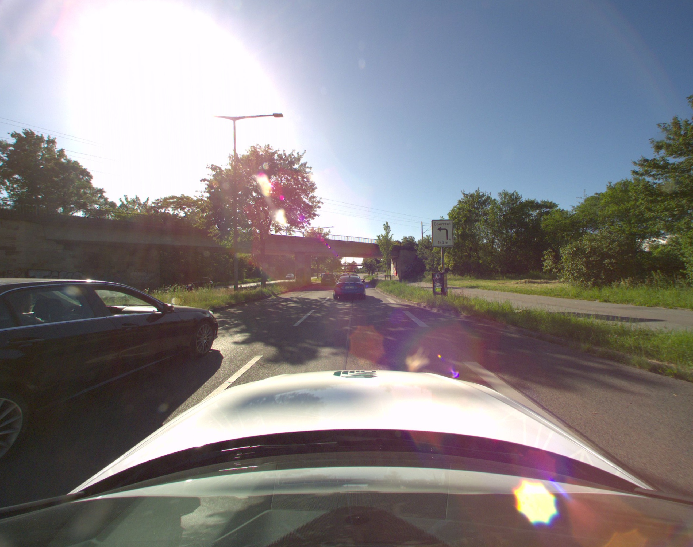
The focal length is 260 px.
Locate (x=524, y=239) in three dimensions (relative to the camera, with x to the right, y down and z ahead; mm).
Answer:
(23219, -4317, 34836)

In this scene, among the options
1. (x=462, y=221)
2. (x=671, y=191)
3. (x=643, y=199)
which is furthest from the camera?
(x=462, y=221)

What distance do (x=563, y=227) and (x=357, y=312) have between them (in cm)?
3891

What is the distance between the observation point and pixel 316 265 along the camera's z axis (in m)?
56.9

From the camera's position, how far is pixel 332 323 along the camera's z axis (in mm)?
7931

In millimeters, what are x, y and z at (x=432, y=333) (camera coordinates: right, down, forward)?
(2081, 1557, 6658)

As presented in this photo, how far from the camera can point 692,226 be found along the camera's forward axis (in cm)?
935

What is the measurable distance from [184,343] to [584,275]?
16.3 m

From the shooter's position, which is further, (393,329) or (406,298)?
(406,298)

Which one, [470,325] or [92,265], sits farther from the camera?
[92,265]

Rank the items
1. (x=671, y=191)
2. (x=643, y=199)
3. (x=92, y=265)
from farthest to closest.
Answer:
(x=92, y=265) > (x=643, y=199) > (x=671, y=191)

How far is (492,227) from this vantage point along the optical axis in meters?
35.5

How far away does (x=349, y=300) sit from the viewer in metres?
14.7

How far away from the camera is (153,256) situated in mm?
30624

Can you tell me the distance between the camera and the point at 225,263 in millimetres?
56268

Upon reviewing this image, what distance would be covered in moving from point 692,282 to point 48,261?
37.1 m

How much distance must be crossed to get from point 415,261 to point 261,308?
38074mm

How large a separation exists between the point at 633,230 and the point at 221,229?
71.8 feet

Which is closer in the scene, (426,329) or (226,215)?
(426,329)

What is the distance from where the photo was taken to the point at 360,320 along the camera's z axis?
8.40 metres

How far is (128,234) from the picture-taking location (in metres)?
23.2

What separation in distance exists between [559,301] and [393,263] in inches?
1753

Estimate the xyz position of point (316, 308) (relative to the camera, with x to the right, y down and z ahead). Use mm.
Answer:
(-1489, 1555, 11260)
